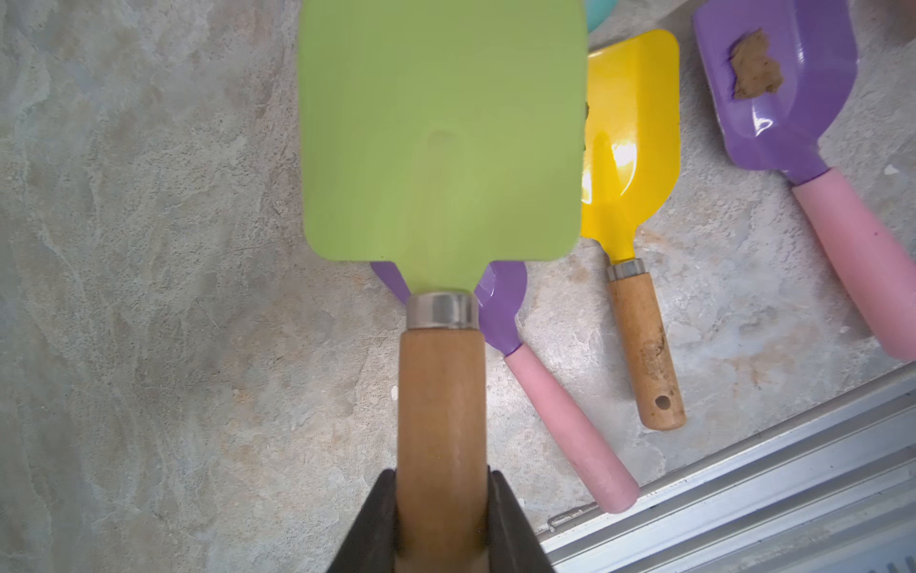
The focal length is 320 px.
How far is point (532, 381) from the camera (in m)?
0.189
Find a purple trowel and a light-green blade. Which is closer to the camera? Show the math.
Purple trowel: at (774, 126), depth ≈ 16.7 cm
Light-green blade: at (443, 90), depth ≈ 8.3 cm
Depths: 8.3 < 16.7
Answer: light-green blade
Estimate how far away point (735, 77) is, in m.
0.165
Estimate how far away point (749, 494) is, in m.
0.204
